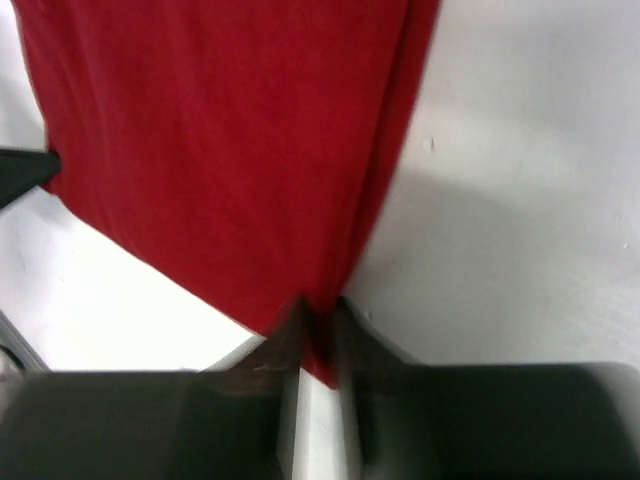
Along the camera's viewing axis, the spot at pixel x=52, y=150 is 269mm out.
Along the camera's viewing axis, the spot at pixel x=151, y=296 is 244mm out.
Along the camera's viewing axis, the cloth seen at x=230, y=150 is 160mm out.
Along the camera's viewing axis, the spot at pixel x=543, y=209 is 103mm out.
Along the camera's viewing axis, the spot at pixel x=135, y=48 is 182mm out.
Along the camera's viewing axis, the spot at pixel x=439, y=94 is 111mm out.
